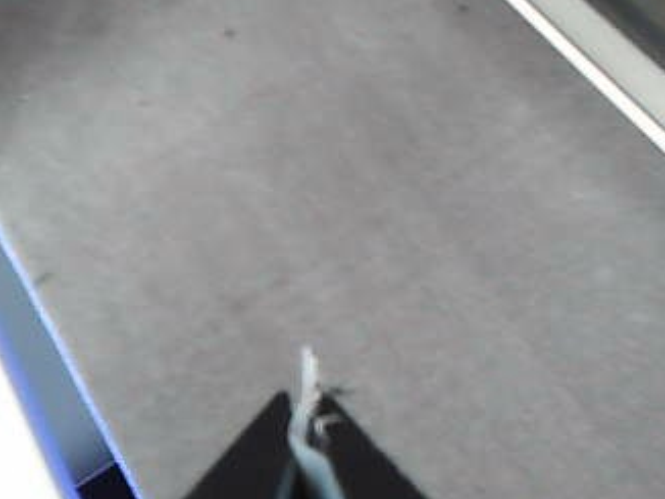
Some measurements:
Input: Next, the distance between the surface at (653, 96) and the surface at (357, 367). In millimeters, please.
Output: roughly 163 mm
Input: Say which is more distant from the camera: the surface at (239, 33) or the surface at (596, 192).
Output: the surface at (239, 33)
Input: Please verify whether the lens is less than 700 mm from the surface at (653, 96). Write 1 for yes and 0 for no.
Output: 1
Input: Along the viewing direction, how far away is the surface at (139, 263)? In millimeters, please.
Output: roughly 434 mm
